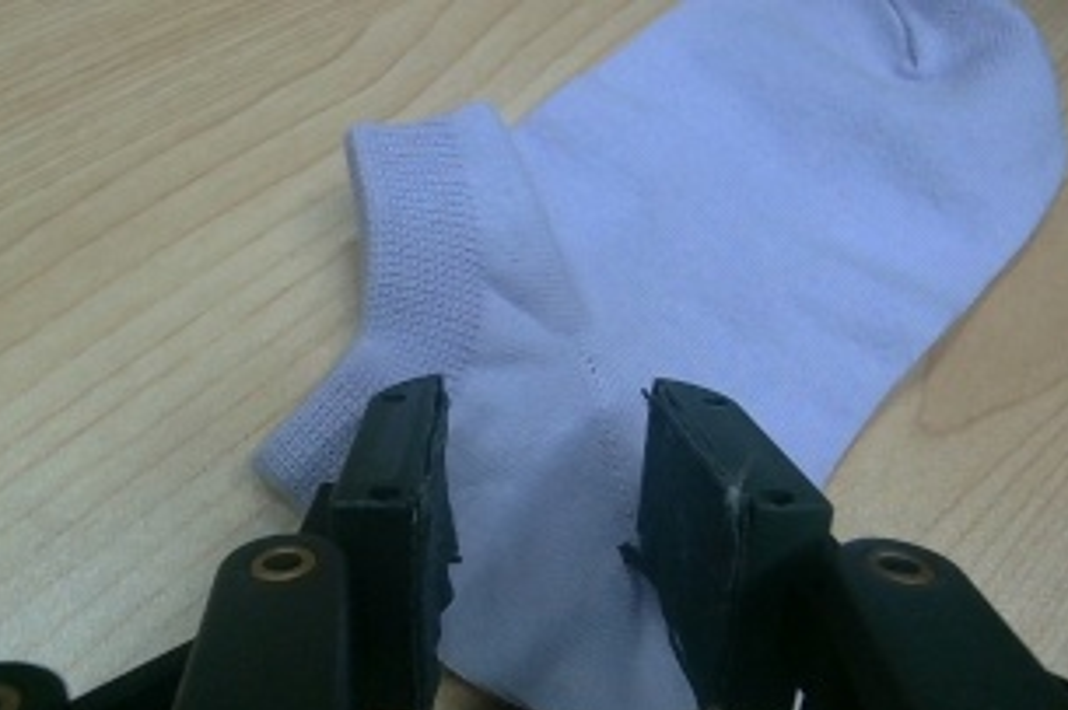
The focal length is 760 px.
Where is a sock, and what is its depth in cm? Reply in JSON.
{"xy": [730, 229], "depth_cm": 13.6}
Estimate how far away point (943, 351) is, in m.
0.13
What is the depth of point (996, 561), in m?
0.12
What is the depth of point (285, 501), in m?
0.10
